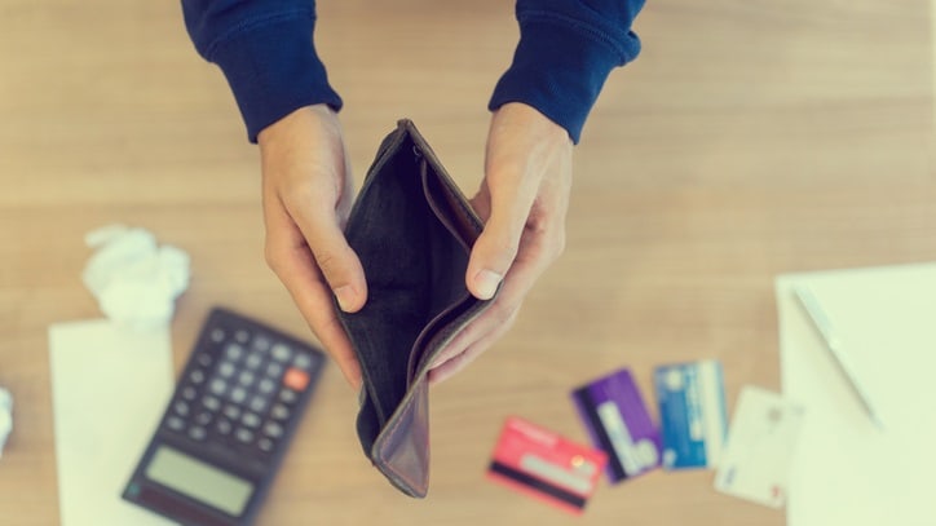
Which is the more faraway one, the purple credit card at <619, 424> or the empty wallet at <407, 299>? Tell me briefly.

The farther one is the purple credit card.

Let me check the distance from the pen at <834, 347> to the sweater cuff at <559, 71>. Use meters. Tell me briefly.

I'd say 0.320 meters.

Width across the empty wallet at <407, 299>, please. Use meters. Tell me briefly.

I'd put it at 0.096 meters.

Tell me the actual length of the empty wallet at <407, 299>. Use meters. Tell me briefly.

close to 0.226 meters

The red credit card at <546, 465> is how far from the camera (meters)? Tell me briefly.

Roughly 0.966 meters from the viewpoint.

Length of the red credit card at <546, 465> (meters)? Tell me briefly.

About 0.084 meters.

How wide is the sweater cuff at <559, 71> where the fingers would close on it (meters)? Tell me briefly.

Looks like 0.088 meters.

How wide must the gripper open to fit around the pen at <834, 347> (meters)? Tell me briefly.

Approximately 0.012 meters.

